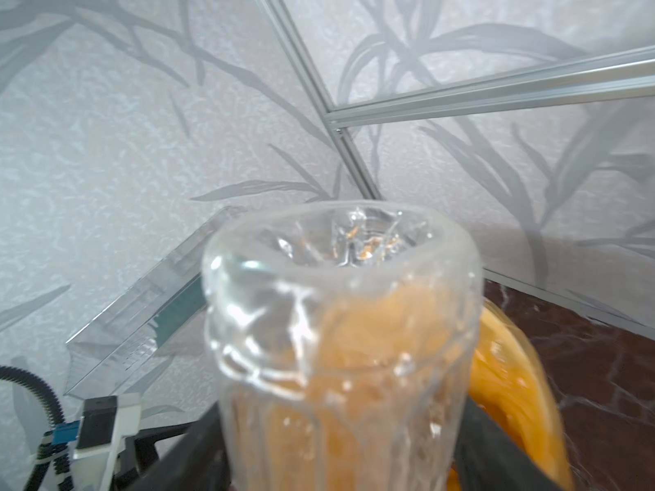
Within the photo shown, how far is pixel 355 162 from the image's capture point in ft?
2.256

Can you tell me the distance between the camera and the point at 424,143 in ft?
1.637

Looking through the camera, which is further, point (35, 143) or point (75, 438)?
point (35, 143)

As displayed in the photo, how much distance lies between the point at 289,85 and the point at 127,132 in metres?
0.309

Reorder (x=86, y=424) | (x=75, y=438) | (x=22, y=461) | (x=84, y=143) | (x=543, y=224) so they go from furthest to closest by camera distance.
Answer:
(x=22, y=461) → (x=84, y=143) → (x=543, y=224) → (x=75, y=438) → (x=86, y=424)

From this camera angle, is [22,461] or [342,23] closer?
[342,23]

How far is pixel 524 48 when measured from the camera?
0.294 m

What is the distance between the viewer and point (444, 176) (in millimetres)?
521

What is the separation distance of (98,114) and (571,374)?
2.757 feet

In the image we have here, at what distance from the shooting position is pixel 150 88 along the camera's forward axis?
1.587 feet

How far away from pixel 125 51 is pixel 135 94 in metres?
0.058

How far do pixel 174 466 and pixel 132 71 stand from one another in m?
0.581

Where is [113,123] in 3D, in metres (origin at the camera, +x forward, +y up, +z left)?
(0.472, 0.186, 0.349)

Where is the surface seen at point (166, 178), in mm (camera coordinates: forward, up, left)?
(527, 115, 295)

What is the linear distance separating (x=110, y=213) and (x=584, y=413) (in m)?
0.804

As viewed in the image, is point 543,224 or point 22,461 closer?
point 543,224

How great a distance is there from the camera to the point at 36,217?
1.488ft

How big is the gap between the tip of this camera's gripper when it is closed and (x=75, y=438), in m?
0.345

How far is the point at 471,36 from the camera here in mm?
326

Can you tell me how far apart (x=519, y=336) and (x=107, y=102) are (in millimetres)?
632

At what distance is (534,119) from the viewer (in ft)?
1.106

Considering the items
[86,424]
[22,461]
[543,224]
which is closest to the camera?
[86,424]

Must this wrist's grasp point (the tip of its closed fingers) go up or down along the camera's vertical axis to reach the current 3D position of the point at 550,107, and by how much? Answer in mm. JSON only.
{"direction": "up", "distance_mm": 205}

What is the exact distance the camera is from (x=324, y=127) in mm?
650

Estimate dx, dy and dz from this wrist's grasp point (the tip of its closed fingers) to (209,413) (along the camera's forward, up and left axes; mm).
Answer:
(-13, 6, 39)

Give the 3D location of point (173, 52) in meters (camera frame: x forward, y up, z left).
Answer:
(0.487, 0.307, 0.261)

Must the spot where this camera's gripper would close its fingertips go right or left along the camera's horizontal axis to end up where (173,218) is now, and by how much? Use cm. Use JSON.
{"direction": "left", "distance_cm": 30.0}
